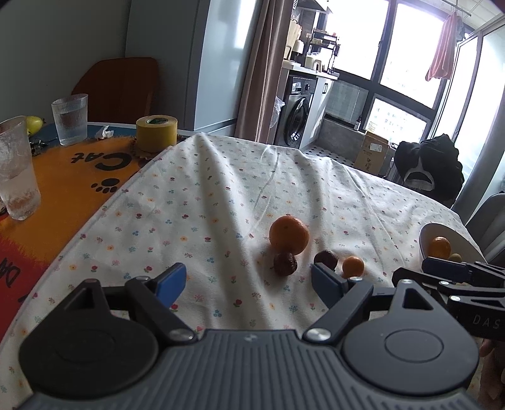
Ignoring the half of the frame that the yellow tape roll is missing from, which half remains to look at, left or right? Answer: left
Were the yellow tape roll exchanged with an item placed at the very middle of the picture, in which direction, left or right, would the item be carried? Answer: left
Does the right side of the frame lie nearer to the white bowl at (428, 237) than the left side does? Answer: yes
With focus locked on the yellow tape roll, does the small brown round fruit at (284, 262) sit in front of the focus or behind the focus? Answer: in front of the focus
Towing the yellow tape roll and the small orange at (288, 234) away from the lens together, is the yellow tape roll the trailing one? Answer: no
